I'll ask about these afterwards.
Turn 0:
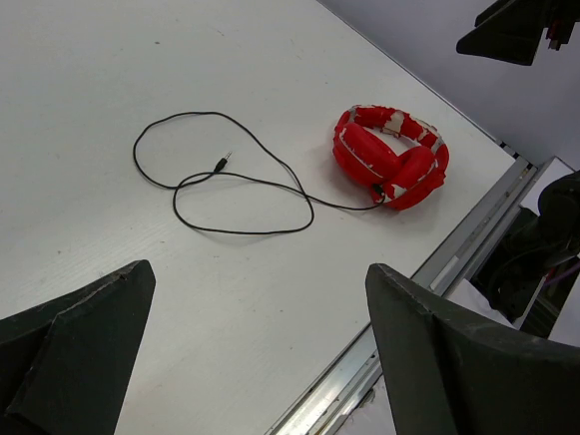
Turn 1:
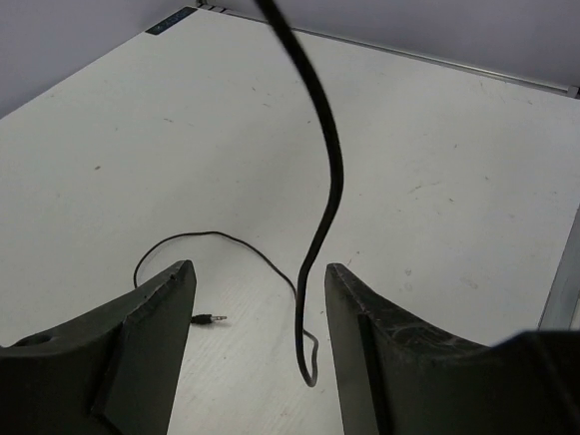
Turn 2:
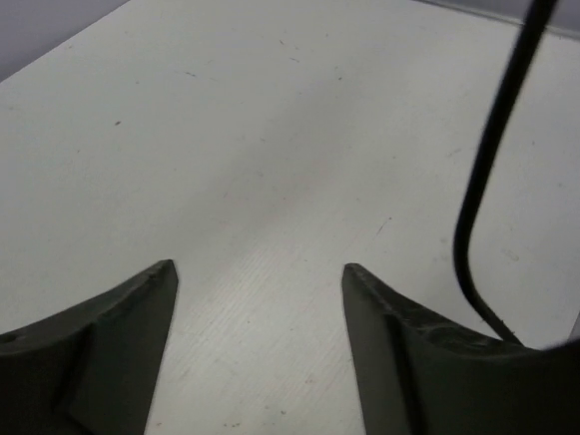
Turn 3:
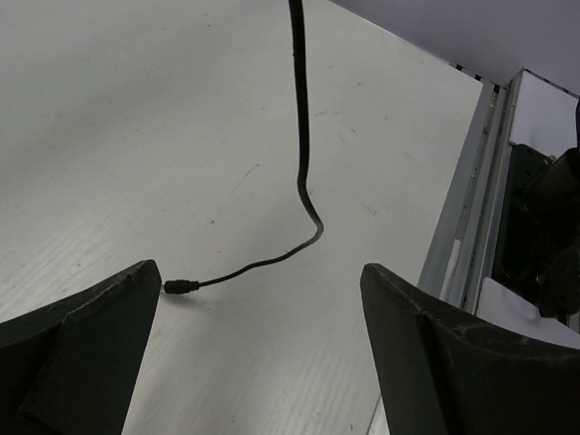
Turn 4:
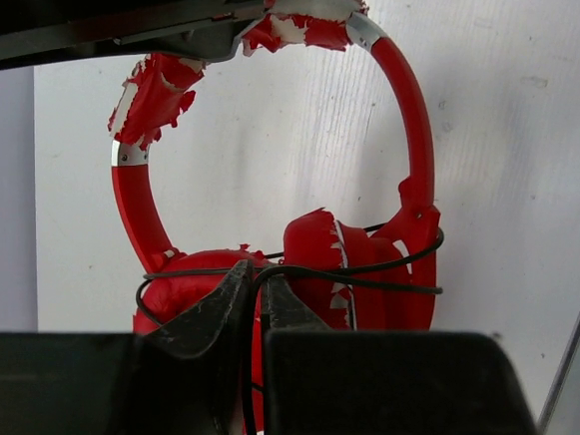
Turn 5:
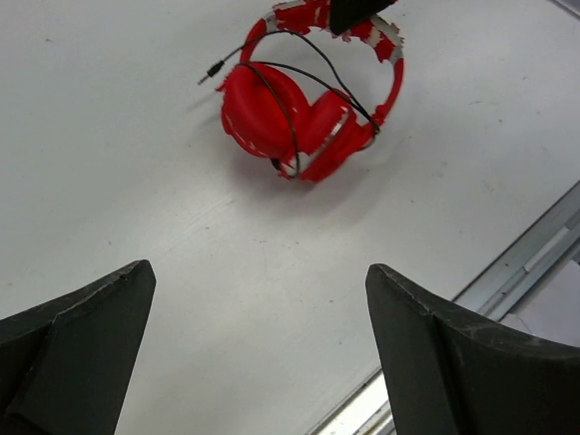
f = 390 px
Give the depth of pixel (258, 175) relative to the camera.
Approximately 0.415 meters.

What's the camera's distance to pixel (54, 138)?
The depth is 0.415 meters.

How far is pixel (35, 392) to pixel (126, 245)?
The distance is about 0.313 meters.

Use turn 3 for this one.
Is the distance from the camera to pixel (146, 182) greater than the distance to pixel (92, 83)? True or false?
False

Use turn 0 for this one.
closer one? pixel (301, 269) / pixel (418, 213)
That's pixel (301, 269).

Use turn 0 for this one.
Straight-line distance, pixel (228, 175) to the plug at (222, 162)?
It comes to 0.017 meters.

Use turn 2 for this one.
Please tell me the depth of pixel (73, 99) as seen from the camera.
0.488 meters.

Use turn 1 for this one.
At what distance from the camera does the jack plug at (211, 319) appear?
Roughly 0.337 meters.

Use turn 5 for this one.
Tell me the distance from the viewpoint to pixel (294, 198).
It's about 0.407 meters away.

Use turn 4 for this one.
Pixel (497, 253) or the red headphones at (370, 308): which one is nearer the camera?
It's the red headphones at (370, 308).

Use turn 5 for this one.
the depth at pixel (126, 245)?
Maybe 0.370 meters.

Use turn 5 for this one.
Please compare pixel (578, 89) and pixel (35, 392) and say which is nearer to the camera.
Pixel (35, 392) is closer to the camera.

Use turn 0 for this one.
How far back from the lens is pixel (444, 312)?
Around 0.095 meters.

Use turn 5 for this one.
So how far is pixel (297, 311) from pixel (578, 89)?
Somewhere around 0.451 meters.

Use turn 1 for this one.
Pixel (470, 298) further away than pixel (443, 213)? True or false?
False

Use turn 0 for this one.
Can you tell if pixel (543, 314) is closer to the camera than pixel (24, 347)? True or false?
False

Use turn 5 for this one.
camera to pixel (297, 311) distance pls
About 0.357 meters from the camera.

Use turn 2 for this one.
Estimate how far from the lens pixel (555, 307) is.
The camera is 0.298 meters from pixel (555, 307).

